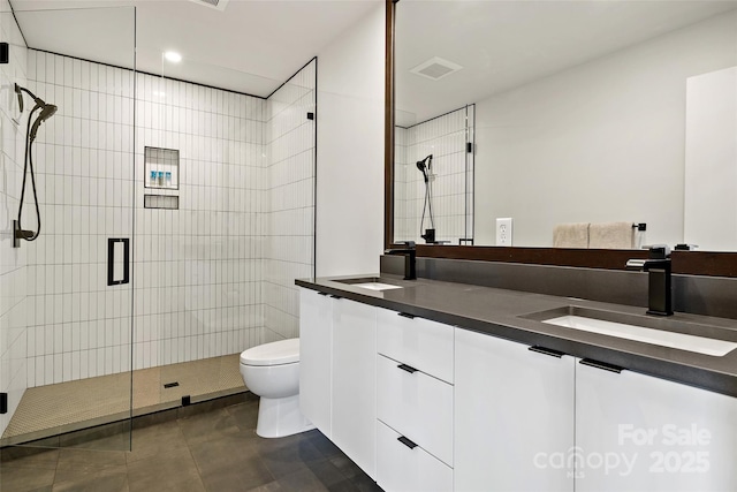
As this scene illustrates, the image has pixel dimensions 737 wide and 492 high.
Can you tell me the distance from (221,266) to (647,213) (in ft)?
8.29

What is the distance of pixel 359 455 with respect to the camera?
1.55 m

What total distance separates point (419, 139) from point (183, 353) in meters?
2.20

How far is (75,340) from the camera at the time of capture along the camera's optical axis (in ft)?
7.52

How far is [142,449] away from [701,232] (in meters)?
2.64

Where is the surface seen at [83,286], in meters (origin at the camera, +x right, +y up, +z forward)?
(-1.56, -0.22, 2.18)

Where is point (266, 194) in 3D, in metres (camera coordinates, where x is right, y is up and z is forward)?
(-0.77, 0.39, 3.01)

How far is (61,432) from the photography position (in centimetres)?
214

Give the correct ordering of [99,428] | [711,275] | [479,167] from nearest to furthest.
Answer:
1. [711,275]
2. [479,167]
3. [99,428]

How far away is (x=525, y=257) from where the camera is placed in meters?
1.62

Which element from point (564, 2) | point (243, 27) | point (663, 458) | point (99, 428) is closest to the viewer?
point (663, 458)

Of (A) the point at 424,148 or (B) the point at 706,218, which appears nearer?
(B) the point at 706,218

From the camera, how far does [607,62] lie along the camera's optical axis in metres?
1.36

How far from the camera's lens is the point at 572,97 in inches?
58.0

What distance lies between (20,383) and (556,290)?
106 inches

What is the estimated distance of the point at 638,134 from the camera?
4.19 ft

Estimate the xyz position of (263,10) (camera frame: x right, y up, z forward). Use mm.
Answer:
(-638, 1423, 2408)

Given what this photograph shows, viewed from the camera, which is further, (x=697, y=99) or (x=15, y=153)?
(x=15, y=153)

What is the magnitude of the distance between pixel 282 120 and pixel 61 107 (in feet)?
4.67

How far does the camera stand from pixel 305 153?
3010mm

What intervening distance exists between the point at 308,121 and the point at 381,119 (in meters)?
0.87

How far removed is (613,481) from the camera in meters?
0.78

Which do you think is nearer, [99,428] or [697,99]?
[697,99]
